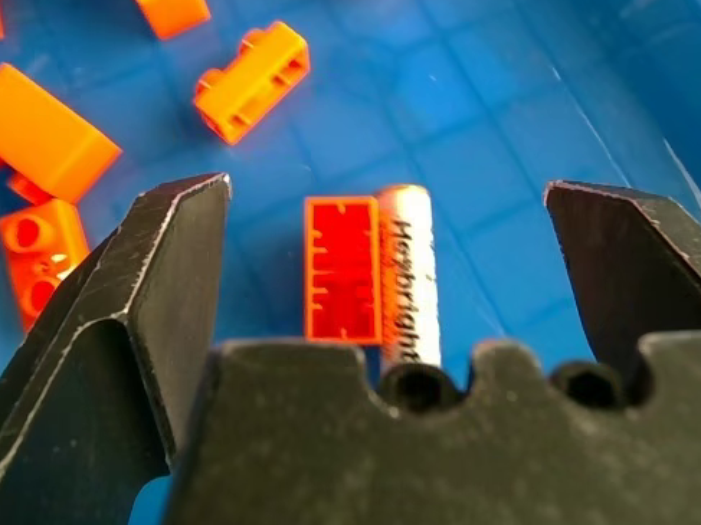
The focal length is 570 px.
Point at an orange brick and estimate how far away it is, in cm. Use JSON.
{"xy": [19, 125], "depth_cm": 13.3}
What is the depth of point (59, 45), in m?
0.156
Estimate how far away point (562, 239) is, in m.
0.103
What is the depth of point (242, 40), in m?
0.159
